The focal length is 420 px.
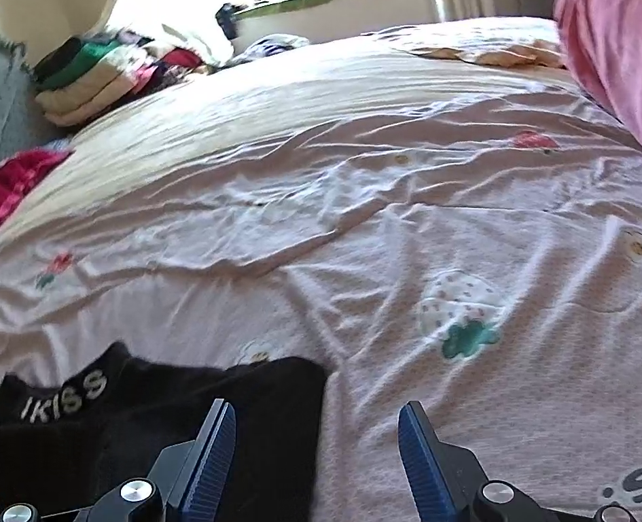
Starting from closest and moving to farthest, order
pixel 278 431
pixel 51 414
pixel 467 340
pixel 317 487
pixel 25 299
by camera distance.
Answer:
pixel 317 487 → pixel 278 431 → pixel 467 340 → pixel 51 414 → pixel 25 299

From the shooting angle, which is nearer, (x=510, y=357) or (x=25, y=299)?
(x=510, y=357)

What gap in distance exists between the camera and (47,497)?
0.607 ft

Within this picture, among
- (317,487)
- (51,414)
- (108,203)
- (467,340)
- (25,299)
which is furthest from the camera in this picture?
(108,203)

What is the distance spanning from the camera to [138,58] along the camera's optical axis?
1.628 metres

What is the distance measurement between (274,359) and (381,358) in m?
0.063

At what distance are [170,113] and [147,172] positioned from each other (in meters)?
0.505

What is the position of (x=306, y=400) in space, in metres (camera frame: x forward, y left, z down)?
(0.213, 0.008, 0.074)

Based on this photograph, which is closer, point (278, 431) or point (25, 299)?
point (278, 431)

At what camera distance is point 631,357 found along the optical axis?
0.178m

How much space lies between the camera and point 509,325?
0.220m

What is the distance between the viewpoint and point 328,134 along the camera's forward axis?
1.669 ft

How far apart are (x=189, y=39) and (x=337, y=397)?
90.95 inches

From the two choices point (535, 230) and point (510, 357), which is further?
point (535, 230)

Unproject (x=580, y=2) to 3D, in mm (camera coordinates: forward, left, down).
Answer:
(418, -359, -376)

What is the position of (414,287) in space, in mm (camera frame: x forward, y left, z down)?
(266, -61, 16)

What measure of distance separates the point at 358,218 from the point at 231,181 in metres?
0.211

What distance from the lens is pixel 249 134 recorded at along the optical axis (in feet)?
2.112

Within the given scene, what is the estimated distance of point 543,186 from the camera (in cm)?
33.8

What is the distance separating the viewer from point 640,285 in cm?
21.3

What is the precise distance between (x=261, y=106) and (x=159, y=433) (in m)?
0.724

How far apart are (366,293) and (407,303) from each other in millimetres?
31

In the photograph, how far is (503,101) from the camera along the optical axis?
0.502 m
